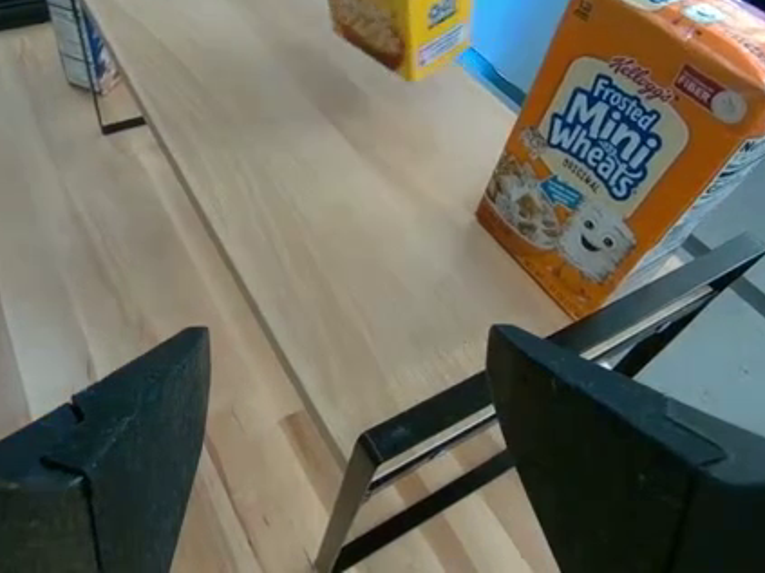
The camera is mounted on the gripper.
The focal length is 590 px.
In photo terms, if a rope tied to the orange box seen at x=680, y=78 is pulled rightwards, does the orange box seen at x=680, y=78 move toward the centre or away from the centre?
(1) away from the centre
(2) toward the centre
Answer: 1
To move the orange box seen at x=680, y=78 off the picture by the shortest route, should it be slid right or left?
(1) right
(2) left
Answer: 1
